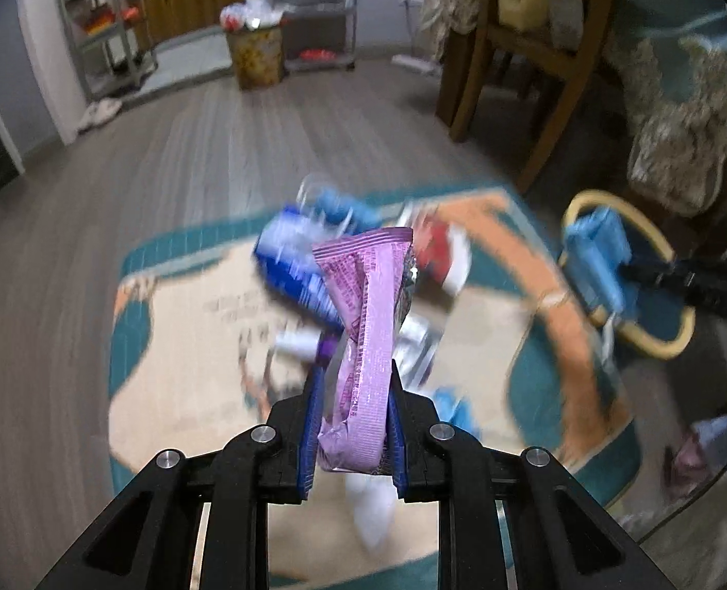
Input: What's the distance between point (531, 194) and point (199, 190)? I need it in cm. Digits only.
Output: 88.8
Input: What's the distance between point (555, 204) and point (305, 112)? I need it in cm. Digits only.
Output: 84.0
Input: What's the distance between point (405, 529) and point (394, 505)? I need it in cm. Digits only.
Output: 2.3
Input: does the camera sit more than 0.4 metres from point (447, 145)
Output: yes
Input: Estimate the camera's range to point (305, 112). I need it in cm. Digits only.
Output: 93.4
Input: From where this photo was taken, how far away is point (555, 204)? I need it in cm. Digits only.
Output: 74.9
